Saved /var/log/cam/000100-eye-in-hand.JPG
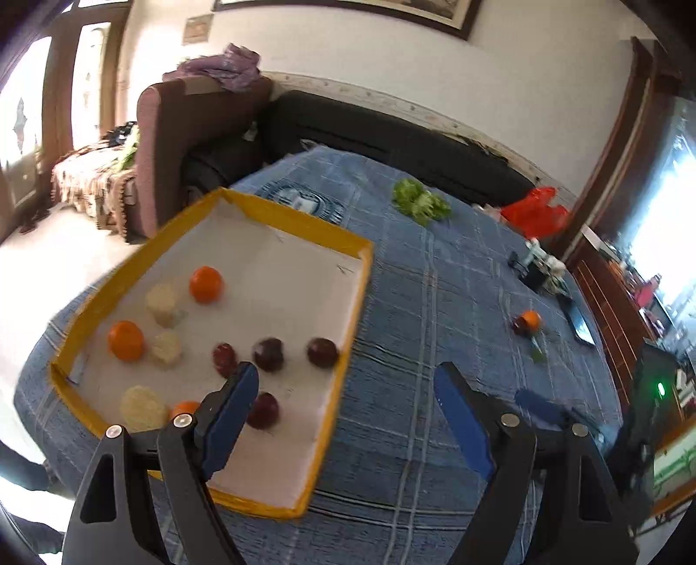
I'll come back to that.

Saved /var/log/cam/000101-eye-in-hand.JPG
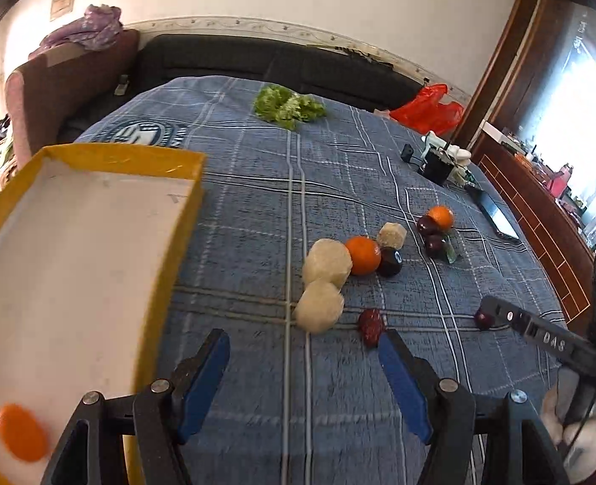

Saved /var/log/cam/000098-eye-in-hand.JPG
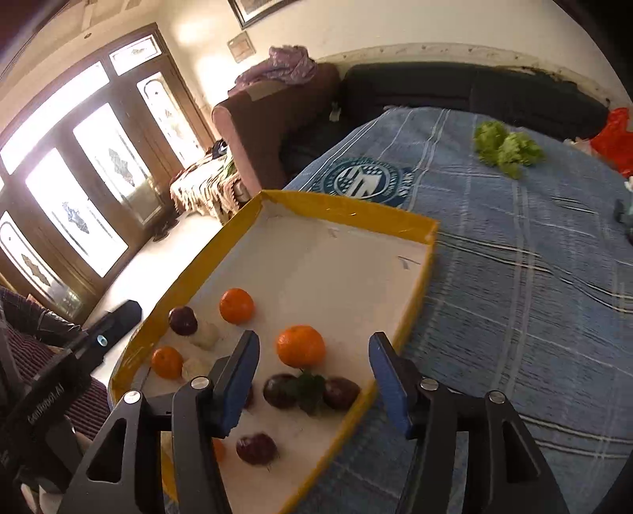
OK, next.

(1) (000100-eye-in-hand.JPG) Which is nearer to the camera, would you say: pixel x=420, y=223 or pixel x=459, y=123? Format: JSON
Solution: {"estimate": "pixel x=420, y=223"}
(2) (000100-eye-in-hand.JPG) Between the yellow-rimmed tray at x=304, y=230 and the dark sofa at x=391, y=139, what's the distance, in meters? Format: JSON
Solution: {"estimate_m": 1.311}
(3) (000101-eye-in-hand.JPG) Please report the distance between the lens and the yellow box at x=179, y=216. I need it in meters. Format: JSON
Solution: {"estimate_m": 0.168}
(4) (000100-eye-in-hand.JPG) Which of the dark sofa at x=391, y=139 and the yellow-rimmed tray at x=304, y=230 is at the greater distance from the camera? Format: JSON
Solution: {"estimate": "dark sofa"}
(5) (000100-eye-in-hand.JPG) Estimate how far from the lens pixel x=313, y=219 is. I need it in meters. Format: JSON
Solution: {"estimate_m": 0.335}
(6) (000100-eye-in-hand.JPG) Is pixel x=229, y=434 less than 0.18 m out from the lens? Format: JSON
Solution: {"estimate": true}
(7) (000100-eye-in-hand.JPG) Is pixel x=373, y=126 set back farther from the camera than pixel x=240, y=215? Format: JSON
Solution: {"estimate": true}
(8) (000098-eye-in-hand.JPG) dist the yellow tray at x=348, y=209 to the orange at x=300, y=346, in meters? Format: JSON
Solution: {"estimate_m": 0.154}
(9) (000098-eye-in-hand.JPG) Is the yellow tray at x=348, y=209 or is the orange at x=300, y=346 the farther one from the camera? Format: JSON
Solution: {"estimate": "yellow tray"}
